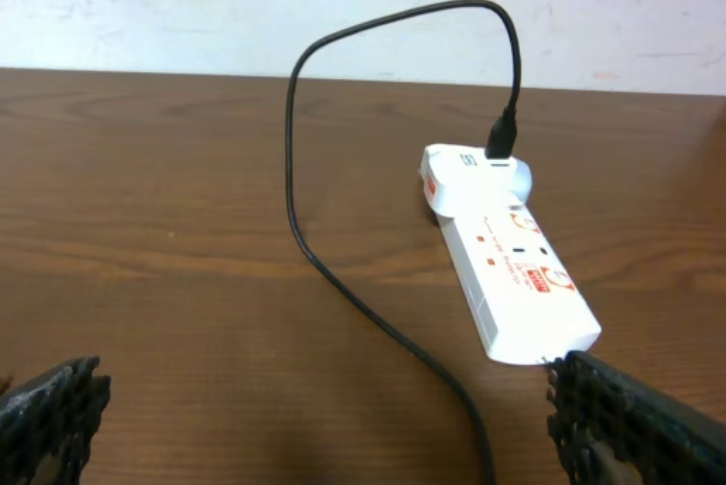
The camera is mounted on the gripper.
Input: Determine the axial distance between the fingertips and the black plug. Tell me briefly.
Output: 0.233 m from the fingertips.
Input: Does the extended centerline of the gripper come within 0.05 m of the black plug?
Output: no
